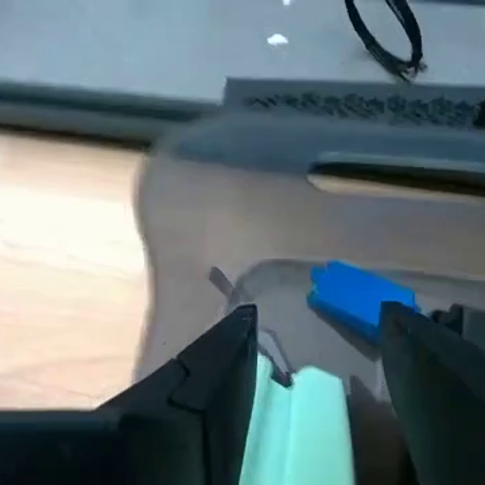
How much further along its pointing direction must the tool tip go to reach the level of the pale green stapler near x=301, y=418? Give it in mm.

9 mm

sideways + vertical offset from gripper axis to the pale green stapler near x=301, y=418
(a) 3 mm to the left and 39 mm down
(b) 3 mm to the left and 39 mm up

(a) 3 mm to the left and 39 mm down

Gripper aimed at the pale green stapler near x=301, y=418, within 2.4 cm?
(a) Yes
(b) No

(b) No

